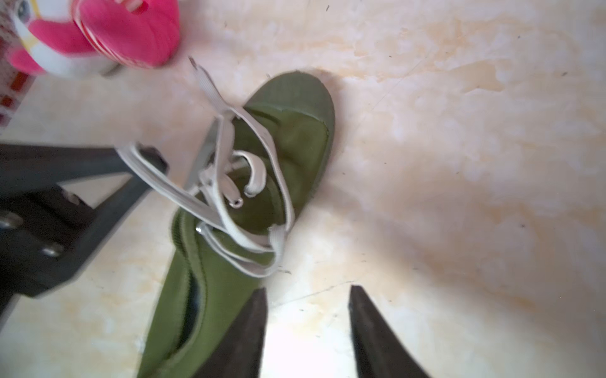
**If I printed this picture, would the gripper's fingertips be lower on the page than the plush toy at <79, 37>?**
Yes.

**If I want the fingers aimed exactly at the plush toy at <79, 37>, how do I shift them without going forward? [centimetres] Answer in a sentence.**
Move the gripper 24.6 centimetres to the left and 12.0 centimetres up.

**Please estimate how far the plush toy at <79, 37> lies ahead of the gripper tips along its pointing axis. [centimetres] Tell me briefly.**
20.7 centimetres more.

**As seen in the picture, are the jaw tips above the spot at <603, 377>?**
Yes.

